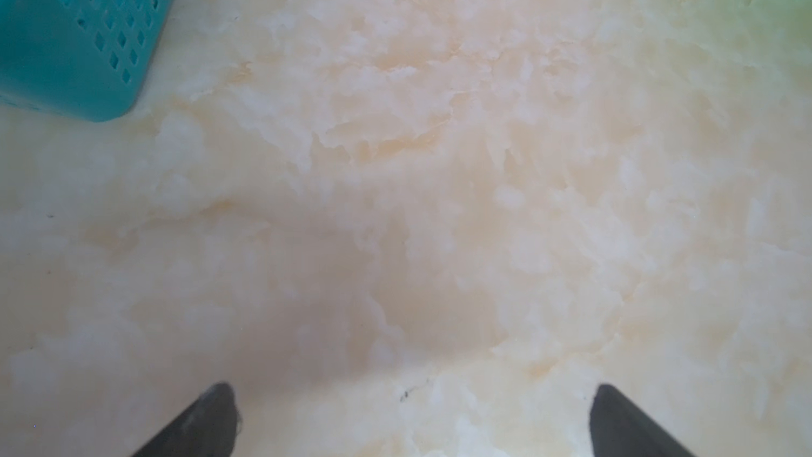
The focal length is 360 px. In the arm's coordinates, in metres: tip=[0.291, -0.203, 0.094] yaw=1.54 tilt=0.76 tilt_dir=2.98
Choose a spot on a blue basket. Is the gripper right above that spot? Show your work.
Blue basket: at (39, 33)
Where the gripper would land: (386, 362)
Gap right in the picture ≈ -0.121 m
Gap up in the picture ≈ 0.107 m
Picture right, in the arm's axes = (cos(yaw), sin(yaw)) = (cos(1.54), sin(1.54)) = (0.031, 1.000)
Picture up, in the arm's axes = (-sin(yaw), cos(yaw)) = (-1.000, 0.031)
Move = gap right · picture right + gap up · picture up = -0.121 · (0.031, 1.000) + 0.107 · (-1.000, 0.031) = (-0.111, -0.118) m
Target = tip + move = (0.291, -0.203) + (-0.111, -0.118) = (0.180, -0.321) m
Distance to move = √((-0.111)² + (-0.118)²) = 0.162 m
Lined up (within 0.02 m)? 0.162 ≥ 0.02, so no
